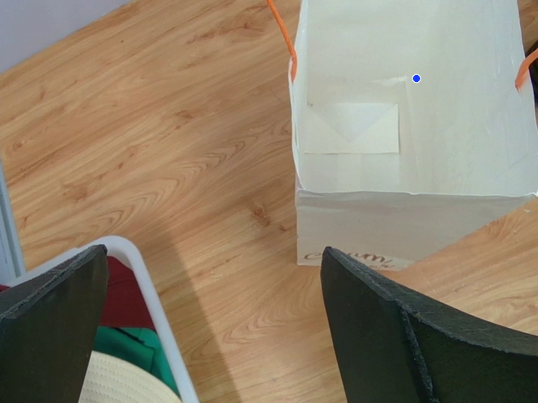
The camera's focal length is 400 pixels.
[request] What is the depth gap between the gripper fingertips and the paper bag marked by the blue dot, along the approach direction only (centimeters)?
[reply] In the pointing direction, the distance still to close between the jaws and the paper bag marked by the blue dot is 28.7 cm.
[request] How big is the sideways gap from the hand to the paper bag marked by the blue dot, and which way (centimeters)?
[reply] With respect to the gripper tips, the lateral displacement of the paper bag marked by the blue dot is 20.6 cm right.
